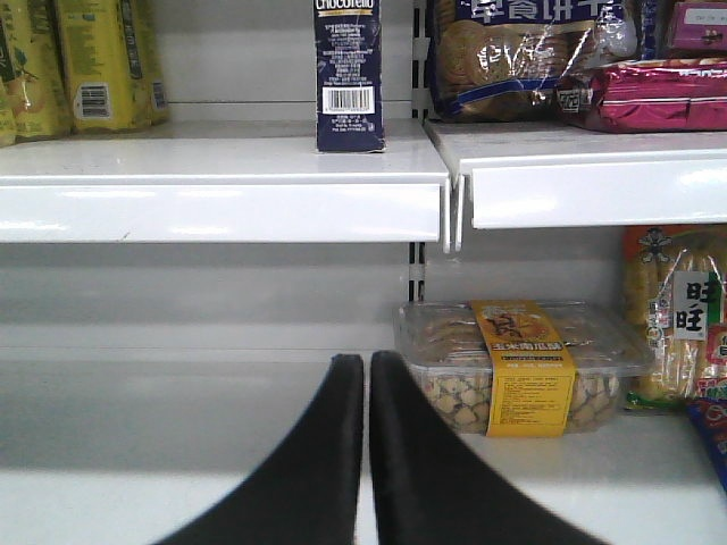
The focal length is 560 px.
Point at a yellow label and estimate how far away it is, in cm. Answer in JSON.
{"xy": [523, 363], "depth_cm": 50.8}
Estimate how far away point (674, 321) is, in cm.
57.8
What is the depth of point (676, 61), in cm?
33.7
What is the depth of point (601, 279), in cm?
64.4
